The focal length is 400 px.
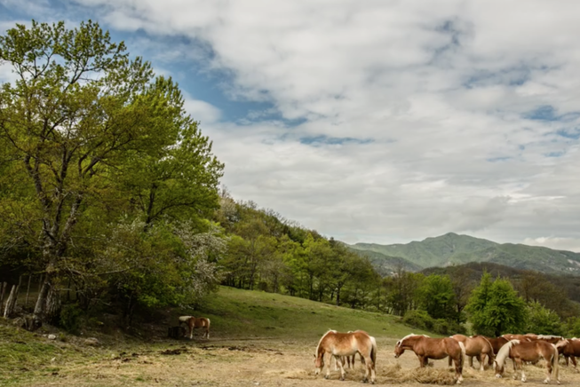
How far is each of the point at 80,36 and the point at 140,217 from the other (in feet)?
34.7

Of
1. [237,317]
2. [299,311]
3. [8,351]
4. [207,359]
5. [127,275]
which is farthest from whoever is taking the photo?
[299,311]

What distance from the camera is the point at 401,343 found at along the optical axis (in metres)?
16.8

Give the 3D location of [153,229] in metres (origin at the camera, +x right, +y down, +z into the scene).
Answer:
(-8.24, 2.18, 24.51)

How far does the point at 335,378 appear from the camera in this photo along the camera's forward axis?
1476cm

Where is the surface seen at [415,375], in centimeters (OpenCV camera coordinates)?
(469, 681, 1475)

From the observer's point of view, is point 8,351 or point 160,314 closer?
point 8,351

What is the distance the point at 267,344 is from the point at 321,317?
17.5m

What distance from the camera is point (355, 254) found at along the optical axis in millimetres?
72783

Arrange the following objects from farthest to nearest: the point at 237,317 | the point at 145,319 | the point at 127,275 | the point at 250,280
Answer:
the point at 250,280 → the point at 237,317 → the point at 145,319 → the point at 127,275

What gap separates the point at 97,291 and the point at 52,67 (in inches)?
503

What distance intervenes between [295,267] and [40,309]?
52.5 meters

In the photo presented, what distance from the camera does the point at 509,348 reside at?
16.9m

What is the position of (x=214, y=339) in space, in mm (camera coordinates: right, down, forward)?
(-4970, 9705, 26868)

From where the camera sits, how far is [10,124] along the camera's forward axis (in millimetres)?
18609

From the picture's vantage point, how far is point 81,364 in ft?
46.5

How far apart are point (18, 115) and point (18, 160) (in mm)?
2159

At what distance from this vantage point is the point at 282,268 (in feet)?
211

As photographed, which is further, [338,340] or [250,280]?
[250,280]

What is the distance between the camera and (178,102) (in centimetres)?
2759

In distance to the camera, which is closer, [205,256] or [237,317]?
[205,256]

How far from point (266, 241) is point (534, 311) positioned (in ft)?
142

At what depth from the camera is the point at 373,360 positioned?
14340mm
